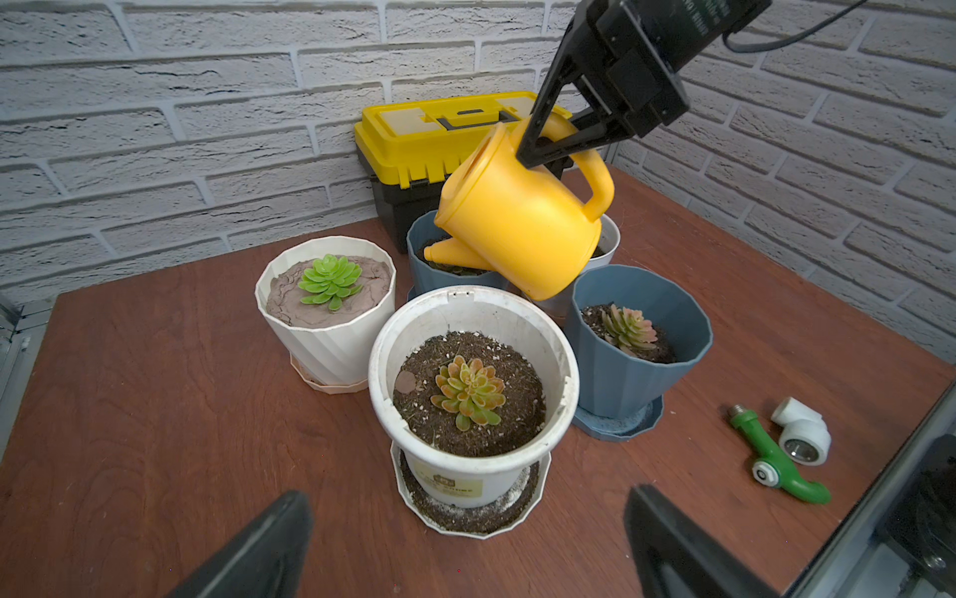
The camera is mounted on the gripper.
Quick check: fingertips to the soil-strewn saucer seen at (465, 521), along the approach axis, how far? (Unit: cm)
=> 13.2 cm
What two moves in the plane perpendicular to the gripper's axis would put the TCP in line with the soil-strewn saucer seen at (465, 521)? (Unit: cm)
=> left: 0.5 cm, down: 21.6 cm
